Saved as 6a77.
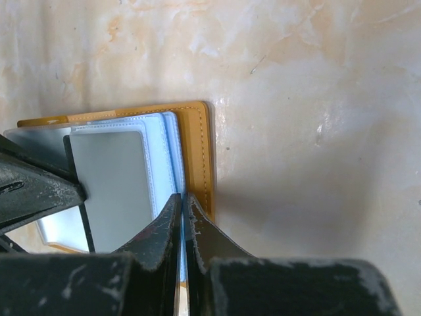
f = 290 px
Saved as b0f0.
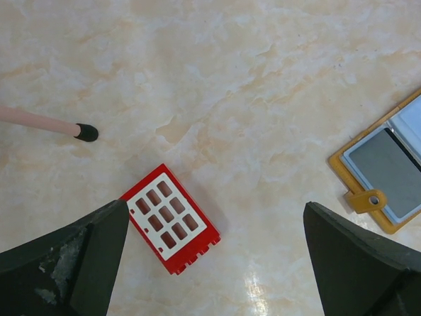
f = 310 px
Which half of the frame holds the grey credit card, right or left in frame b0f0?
Right.
